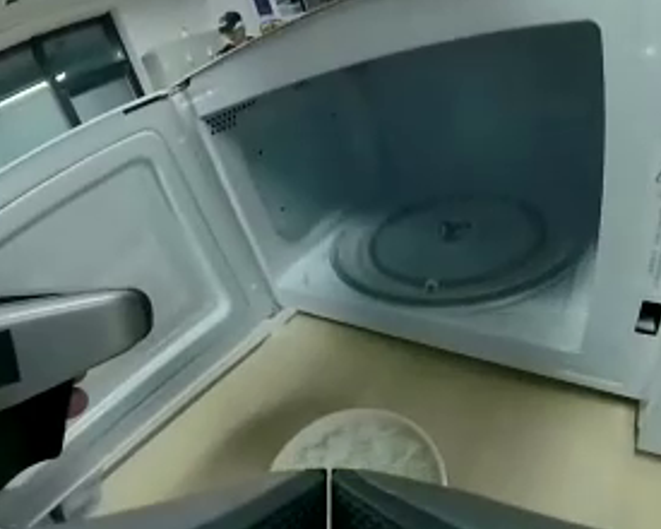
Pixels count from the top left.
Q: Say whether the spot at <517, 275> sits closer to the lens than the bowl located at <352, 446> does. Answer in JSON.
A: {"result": false}
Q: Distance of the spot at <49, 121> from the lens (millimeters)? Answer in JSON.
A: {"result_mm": 3219}
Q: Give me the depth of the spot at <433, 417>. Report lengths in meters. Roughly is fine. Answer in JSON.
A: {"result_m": 0.24}
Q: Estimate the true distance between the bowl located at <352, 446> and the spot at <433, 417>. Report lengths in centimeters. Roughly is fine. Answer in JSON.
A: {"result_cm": 8}
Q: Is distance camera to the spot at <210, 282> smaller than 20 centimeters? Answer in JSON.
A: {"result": false}
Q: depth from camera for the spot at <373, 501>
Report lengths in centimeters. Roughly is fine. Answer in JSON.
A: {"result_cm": 8}
